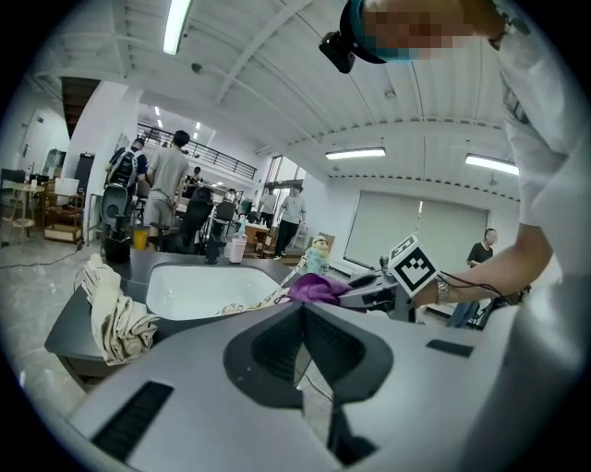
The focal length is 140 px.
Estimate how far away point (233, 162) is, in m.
5.082
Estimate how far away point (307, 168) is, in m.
3.816
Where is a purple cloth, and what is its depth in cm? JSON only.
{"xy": [312, 288], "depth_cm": 25.6}
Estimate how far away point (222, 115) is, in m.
1.932
